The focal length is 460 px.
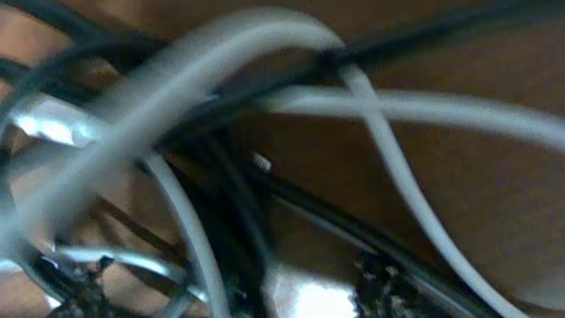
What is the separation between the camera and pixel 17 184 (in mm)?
106

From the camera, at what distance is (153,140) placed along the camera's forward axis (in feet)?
0.311

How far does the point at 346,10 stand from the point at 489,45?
25 mm

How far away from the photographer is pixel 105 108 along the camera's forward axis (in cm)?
9.5

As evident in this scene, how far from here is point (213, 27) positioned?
0.293 feet

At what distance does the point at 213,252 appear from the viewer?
0.101 m

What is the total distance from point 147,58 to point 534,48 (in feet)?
0.231

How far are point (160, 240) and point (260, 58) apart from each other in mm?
49

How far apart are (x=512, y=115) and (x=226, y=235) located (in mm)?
59

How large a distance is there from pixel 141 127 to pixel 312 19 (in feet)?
0.135

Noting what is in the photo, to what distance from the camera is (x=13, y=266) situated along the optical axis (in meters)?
0.115

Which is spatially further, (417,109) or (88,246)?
(88,246)

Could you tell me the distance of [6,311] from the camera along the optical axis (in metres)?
0.121

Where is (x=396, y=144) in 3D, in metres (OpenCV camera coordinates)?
(0.021, -0.003, 0.090)

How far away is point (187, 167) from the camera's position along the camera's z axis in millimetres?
98

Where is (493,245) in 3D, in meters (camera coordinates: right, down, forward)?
(0.040, 0.016, 0.093)

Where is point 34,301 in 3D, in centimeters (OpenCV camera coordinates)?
(-6.8, 3.9, 11.8)

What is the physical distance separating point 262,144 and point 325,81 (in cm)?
1.8

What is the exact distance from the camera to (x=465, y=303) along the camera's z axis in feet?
0.310
